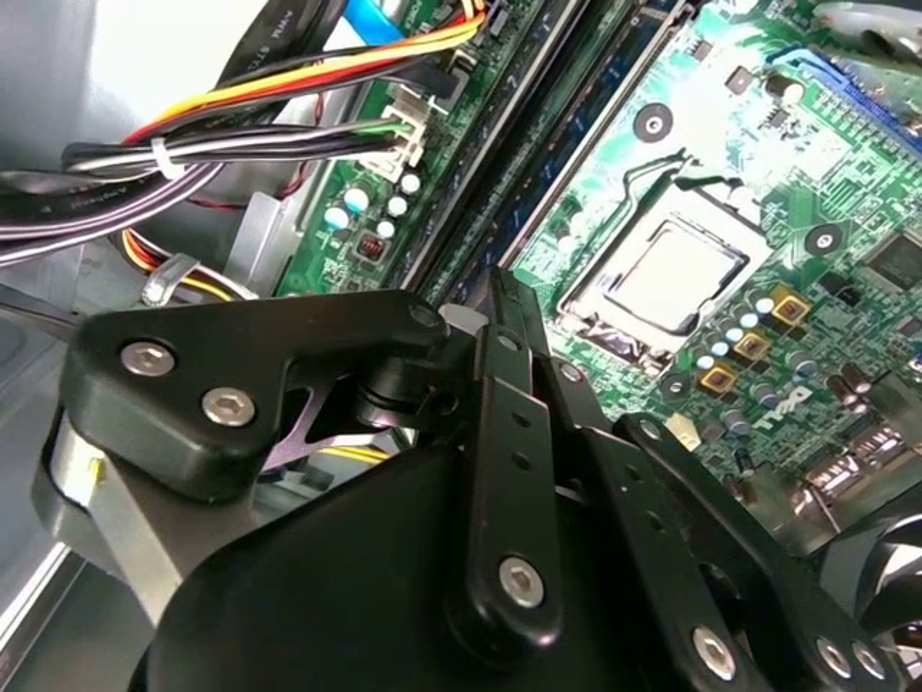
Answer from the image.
Side to side, the width of the square processor socket near x=686, y=251 is about 2.6 inches.
From the lens, the green motherboard near x=735, y=123 is about 6.9 inches away.
